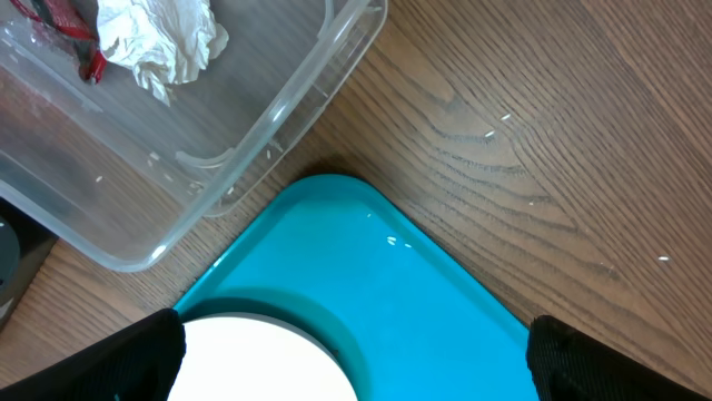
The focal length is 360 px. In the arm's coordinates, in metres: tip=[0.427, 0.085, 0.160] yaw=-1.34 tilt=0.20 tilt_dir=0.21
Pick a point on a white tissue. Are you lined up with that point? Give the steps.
White tissue: at (161, 37)
Going straight down, the gripper lands at: (356, 191)
Offset right in the picture ≈ -0.103 m
Offset up in the picture ≈ 0.091 m
Picture right, in the arm's axes = (cos(yaw), sin(yaw)) = (cos(-1.34), sin(-1.34)) = (0.229, -0.973)
Picture up, in the arm's axes = (-sin(yaw), cos(yaw)) = (0.973, 0.229)
Move = offset right × picture right + offset up × picture up = -0.103 × (0.229, -0.973) + 0.091 × (0.973, 0.229) = (0.065, 0.121) m
Target = tip + move = (0.427, 0.085) + (0.065, 0.121) = (0.492, 0.206) m
Distance to move = √(0.065² + 0.121²) = 0.137 m
Lined up (within 0.02 m)? 0.137 ≥ 0.02, so no
